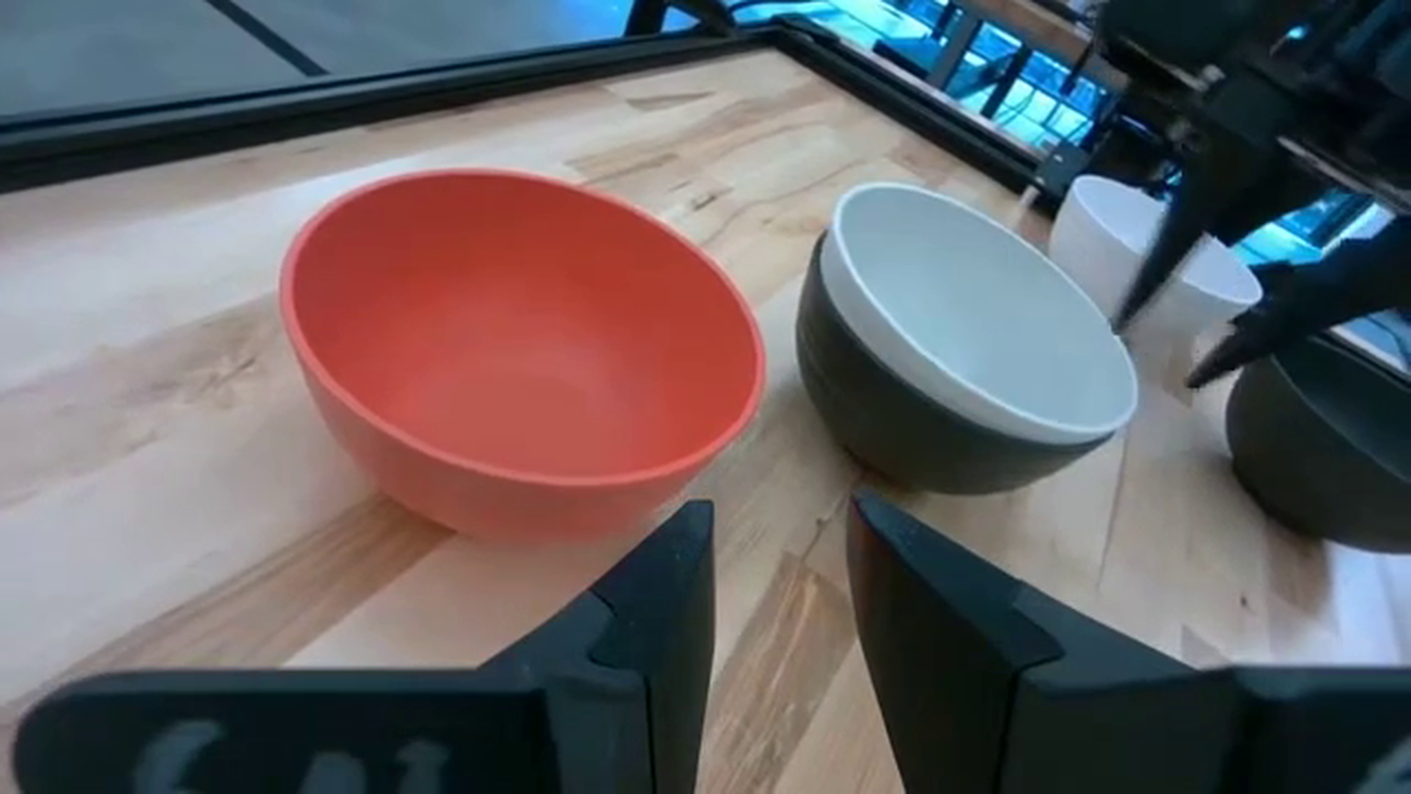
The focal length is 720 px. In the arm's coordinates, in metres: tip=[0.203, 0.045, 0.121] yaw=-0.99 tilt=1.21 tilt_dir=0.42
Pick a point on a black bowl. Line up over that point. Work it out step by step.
Black bowl: pixel (927, 451)
Where the gripper would land: below the image
Error right in the image ≈ 0.110 m
Error up in the image ≈ 0.124 m
Image right, in the arm's axes = (cos(yaw), sin(yaw)) = (cos(-0.99), sin(-0.99)) = (0.549, -0.836)
Image up, in the arm's axes = (-sin(yaw), cos(yaw)) = (0.836, 0.549)
Move = error right · image right + error up · image up = 0.110 · (0.549, -0.836) + 0.124 · (0.836, 0.549) = (0.164, -0.024) m
Goal = tip + move = (0.203, 0.045) + (0.164, -0.024) = (0.367, 0.021) m
Length of the move = √(0.164² + (-0.024)²) = 0.166 m
Lined up already (within 0.02 m)? 0.166 ≥ 0.02, so no
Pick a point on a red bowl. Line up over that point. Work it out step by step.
Red bowl: pixel (519, 356)
Where the gripper would land: below the image
Error right in the image ≈ -0.047 m
Error up in the image ≈ 0.160 m
Image right, in the arm's axes = (cos(yaw), sin(yaw)) = (cos(-0.99), sin(-0.99)) = (0.549, -0.836)
Image up, in the arm's axes = (-sin(yaw), cos(yaw)) = (0.836, 0.549)
Move = error right · image right + error up · image up = -0.047 · (0.549, -0.836) + 0.160 · (0.836, 0.549) = (0.108, 0.127) m
Goal = tip + move = (0.203, 0.045) + (0.108, 0.127) = (0.311, 0.172) m
Length of the move = √(0.108² + 0.127²) = 0.167 m
Lined up already (within 0.02 m)? 0.167 ≥ 0.02, so no
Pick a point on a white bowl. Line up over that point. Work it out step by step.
White bowl: pixel (982, 312)
Where the gripper would land: below the image
Error right in the image ≈ 0.167 m
Error up in the image ≈ 0.234 m
Image right, in the arm's axes = (cos(yaw), sin(yaw)) = (cos(-0.99), sin(-0.99)) = (0.549, -0.836)
Image up, in the arm's axes = (-sin(yaw), cos(yaw)) = (0.836, 0.549)
Move = error right · image right + error up · image up = 0.167 · (0.549, -0.836) + 0.234 · (0.836, 0.549) = (0.287, -0.011) m
Goal = tip + move = (0.203, 0.045) + (0.287, -0.011) = (0.490, 0.034) m
Length of the move = √(0.287² + (-0.011)²) = 0.287 m
Lined up already (within 0.02 m)? 0.287 ≥ 0.02, so no
